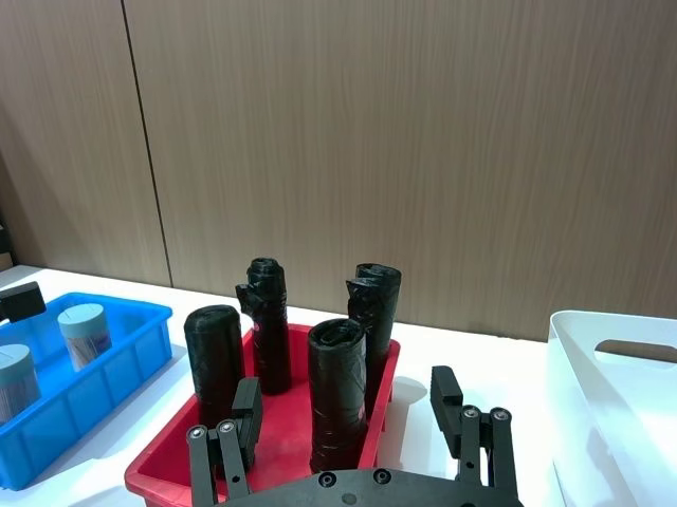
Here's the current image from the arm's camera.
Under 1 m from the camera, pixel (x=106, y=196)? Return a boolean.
true
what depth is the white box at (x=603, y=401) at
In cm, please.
Somewhere near 45.4 cm.
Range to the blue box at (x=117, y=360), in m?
Roughly 0.462 m from the viewpoint.
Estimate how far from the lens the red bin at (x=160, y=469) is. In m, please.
Roughly 0.332 m.
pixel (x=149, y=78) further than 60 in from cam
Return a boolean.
false
